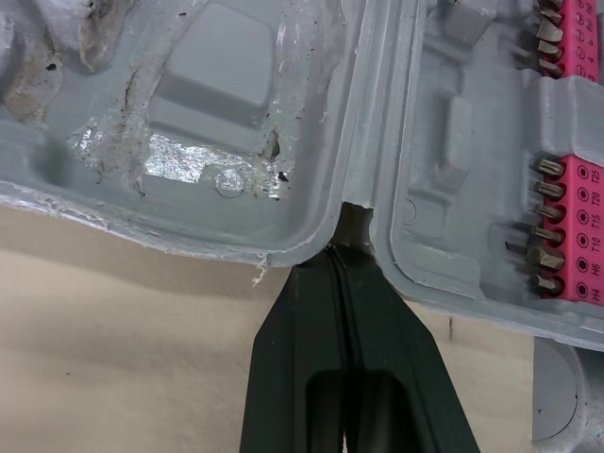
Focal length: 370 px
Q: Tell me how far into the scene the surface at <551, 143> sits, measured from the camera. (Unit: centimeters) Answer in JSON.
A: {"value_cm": 12.1}
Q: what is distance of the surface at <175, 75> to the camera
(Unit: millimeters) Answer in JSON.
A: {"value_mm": 97}
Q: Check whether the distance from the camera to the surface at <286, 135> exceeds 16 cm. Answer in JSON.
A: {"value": false}
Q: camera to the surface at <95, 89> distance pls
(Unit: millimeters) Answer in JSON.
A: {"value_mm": 93}
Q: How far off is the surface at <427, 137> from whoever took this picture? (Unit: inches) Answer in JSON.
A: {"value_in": 4.5}
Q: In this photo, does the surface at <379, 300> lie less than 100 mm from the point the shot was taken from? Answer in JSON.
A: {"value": true}
